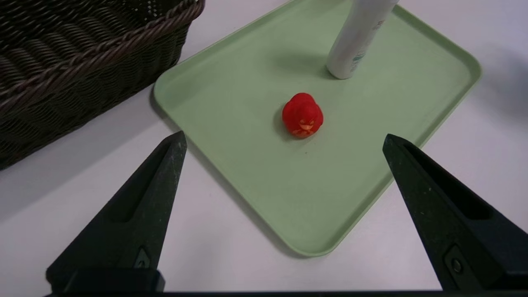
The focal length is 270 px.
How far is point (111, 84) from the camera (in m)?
0.26
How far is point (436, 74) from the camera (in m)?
0.37
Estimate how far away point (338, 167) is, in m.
0.30
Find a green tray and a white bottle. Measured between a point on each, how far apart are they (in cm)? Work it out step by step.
Green tray: at (310, 182), depth ≈ 28.6 cm
White bottle: at (369, 11), depth ≈ 26.3 cm
Gap in the image plane ≈ 18.1 cm
Depth gap = 28.6 − 26.3 = 2.3 cm
Total distance = √(gap in the image plane² + depth gap²) = √(18.1² + 2.3²) = 18.2 cm
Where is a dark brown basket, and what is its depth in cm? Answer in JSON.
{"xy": [59, 70], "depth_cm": 20.3}
